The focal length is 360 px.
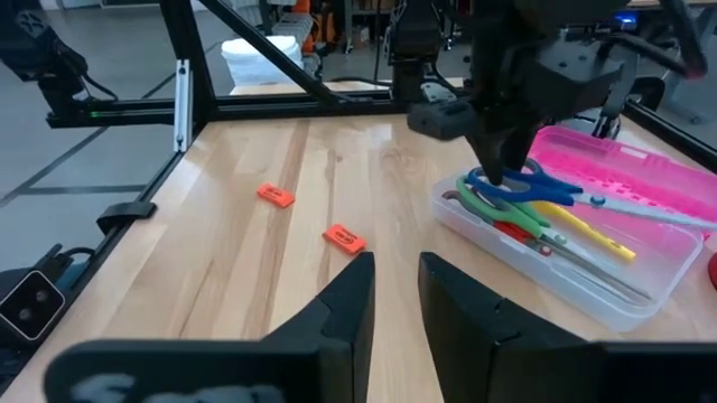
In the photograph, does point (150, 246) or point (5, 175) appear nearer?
point (150, 246)

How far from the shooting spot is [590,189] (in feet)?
1.383

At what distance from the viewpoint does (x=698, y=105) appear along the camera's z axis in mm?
2599

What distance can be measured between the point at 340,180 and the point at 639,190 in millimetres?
360

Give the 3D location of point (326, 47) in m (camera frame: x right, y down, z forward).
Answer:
(-0.338, -1.561, 3.615)

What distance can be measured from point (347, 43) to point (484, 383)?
419.7cm

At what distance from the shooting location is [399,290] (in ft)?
1.065

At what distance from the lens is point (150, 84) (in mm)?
3094

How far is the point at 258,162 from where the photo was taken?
20.35 inches

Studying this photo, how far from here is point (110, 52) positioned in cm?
386.3

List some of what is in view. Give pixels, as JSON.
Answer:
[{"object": "clear box", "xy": [560, 252]}]

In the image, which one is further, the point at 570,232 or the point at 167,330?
the point at 570,232

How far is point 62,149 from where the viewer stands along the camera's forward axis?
246.0 centimetres

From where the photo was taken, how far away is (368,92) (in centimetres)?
67.2

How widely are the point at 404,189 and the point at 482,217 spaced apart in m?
0.115

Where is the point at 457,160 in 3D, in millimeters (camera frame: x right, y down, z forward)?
(135, -60, 505)

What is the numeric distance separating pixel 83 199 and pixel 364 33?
3178 mm

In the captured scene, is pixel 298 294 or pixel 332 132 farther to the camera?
pixel 332 132
